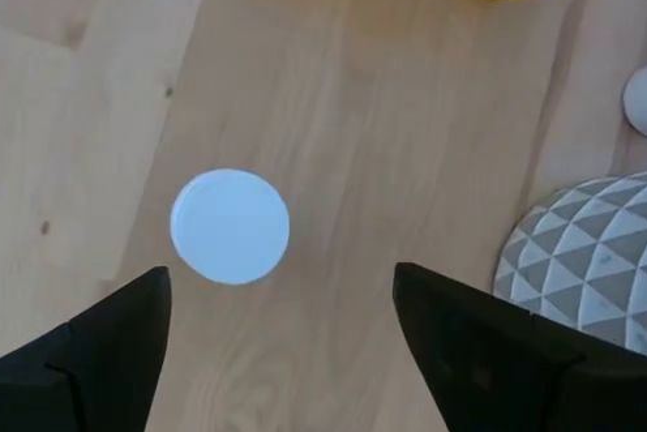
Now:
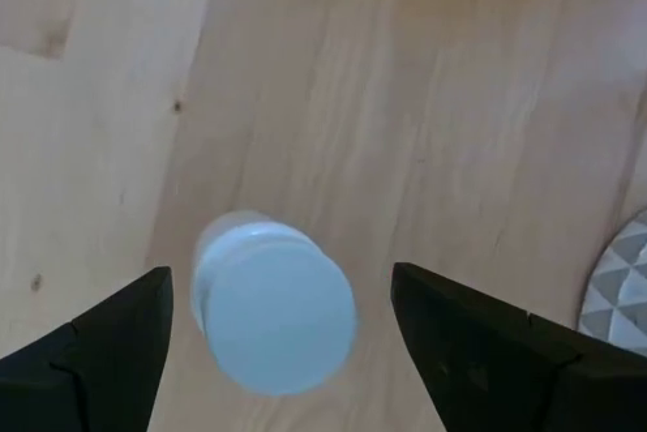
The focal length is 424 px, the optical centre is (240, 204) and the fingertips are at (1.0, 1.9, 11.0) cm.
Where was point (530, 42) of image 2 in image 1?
[452, 61]
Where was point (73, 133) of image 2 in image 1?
[83, 109]
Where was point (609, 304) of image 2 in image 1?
[513, 268]
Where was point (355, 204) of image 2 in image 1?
[309, 180]
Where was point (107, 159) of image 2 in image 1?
[109, 131]
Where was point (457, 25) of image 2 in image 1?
[394, 44]
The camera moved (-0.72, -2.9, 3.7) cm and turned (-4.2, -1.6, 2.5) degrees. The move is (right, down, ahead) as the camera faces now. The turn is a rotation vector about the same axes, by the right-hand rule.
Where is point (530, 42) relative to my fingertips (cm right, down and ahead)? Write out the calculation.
In image 1: (452, 61)
Lens distortion: small
With the camera's turn undone = (452, 61) rotated by (4.2, 1.6, -2.5) degrees = (466, 13)
Disparity in x = 466 - 530 = -64 px
Pixels from centre = 466 - 240 = 226 px
Depth = (focal length * move right - pixels from centre * move ahead) / disparity = (424 * (-0.72) - 226 * 3.7) / (-64) = (-305.28 - 836.2) / (-64) = -1141.48 / (-64) = 17.8 cm
Right of the camera: about 12.3 cm
Down from the camera: about -6.9 cm
From the fingertips = (right, down, depth) - fingertips = (12.3, -6.9, 17.8) - (1.0, 1.9, 11.0) = (11.3, -8.8, 6.8) cm
If I closed now, would that point be between the fingertips? no
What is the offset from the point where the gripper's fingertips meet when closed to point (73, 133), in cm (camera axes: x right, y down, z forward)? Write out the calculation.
In image 1: (83, 109)
Lens distortion: small
With the camera's turn undone = (83, 109) rotated by (4.2, 1.6, -2.5) degrees = (89, 84)
Disparity in y = 84 - 133 = -49 px
Pixels from centre = 84 - 204 = -120 px
Depth = (focal length * move down - pixels from centre * move ahead) / disparity = (424 * (-2.9) - (-120) * 3.7) / (-49) = (-1229.6 - (-444)) / (-49) = -785.6 / (-49) = 16.0 cm
Right of the camera = (x - centre x) * depth / focal length = (73 - 240) * 16.0 / 424 = -6.3 cm
Down from the camera = (y - centre y) * depth / focal length = (133 - 204) * 16.0 / 424 = -2.7 cm
From the fingertips = (right, down, depth) - fingertips = (-6.3, -2.7, 16.0) - (1.0, 1.9, 11.0) = (-7.3, -4.6, 5.0) cm
If I closed now, would that point be between the fingertips? no
